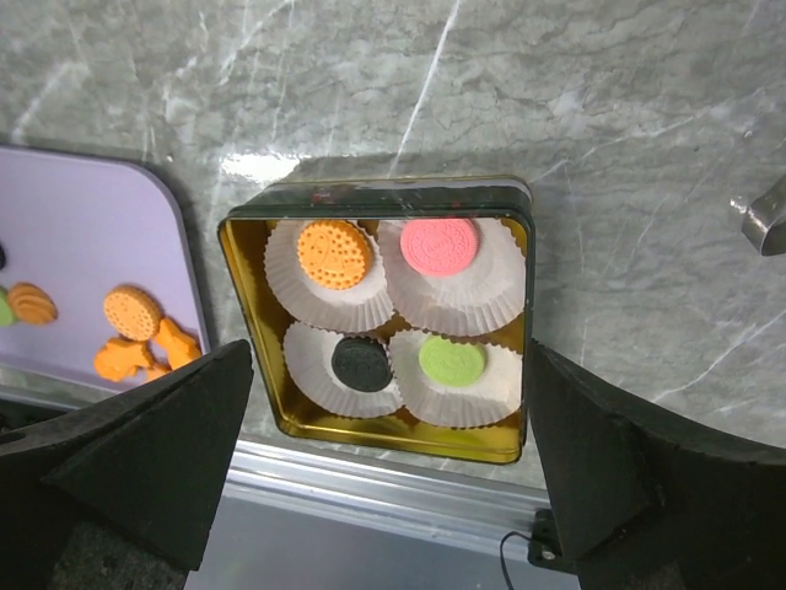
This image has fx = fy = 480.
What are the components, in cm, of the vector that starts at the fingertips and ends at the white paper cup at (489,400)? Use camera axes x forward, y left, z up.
(18.9, -6.6, -5.7)
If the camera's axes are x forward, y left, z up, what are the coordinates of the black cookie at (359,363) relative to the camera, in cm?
(33.9, 3.0, -5.0)
